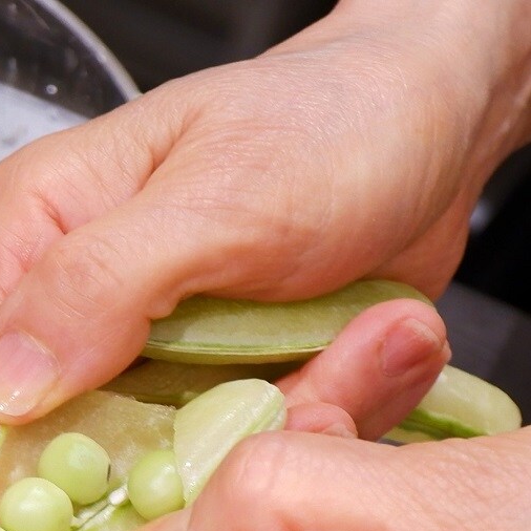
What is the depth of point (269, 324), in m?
0.453
